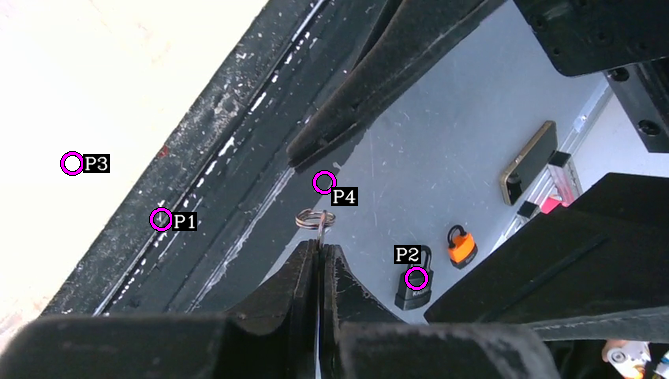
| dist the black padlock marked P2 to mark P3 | 39.5 cm |
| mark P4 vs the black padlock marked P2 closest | mark P4 |
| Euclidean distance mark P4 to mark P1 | 15.1 cm |
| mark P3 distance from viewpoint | 22.5 cm |
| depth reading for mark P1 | 27.1 cm |
